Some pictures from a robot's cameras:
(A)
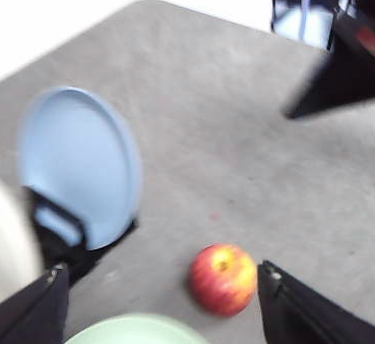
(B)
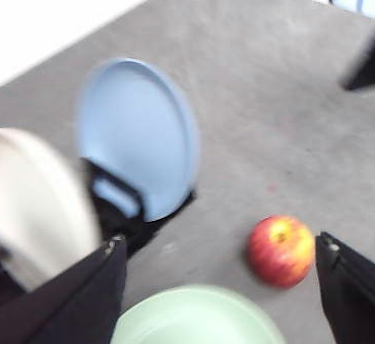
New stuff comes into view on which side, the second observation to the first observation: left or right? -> right
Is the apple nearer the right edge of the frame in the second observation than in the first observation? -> yes
